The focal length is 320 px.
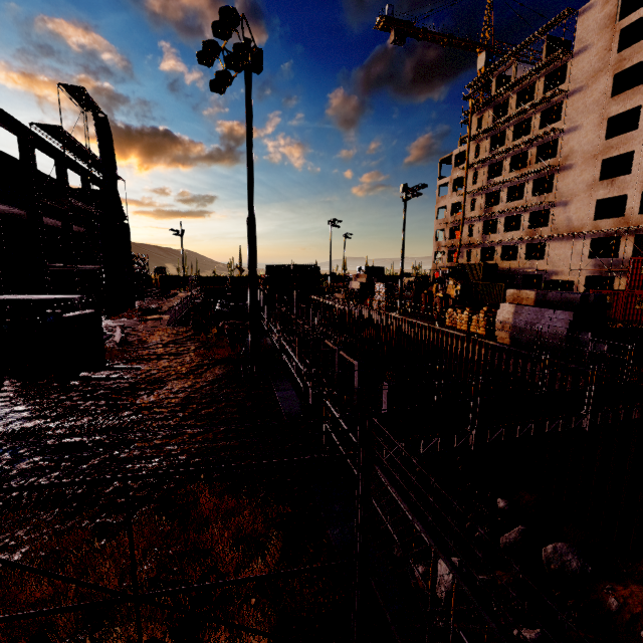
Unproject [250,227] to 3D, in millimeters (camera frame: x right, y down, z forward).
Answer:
(-2530, -3356, 11484)

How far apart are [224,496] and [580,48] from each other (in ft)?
176

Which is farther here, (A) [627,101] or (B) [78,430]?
(A) [627,101]

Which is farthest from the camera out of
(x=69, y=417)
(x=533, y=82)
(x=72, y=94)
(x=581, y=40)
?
(x=533, y=82)

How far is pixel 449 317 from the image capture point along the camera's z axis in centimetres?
2309

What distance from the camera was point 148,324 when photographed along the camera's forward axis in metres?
22.8

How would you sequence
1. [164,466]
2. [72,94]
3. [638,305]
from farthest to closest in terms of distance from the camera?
1. [638,305]
2. [72,94]
3. [164,466]

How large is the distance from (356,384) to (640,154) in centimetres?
3480

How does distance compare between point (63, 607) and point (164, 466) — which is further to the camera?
point (164, 466)

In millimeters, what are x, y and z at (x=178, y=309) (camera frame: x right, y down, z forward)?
(-13860, -1119, 31125)

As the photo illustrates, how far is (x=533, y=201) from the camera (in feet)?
135

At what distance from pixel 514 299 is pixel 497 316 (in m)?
1.27

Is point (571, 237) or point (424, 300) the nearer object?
point (424, 300)

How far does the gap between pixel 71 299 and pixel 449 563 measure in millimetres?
16459

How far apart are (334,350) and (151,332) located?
15.8 metres

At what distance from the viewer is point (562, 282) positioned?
122ft

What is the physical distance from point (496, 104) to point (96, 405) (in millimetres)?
59256

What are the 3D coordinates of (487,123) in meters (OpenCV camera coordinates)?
(24.65, -29.41, 47.66)

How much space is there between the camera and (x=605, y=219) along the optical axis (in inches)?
1318

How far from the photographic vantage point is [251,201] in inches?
449

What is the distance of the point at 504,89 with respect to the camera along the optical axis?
43594mm

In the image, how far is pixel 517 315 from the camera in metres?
17.1

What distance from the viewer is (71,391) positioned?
10.4 metres
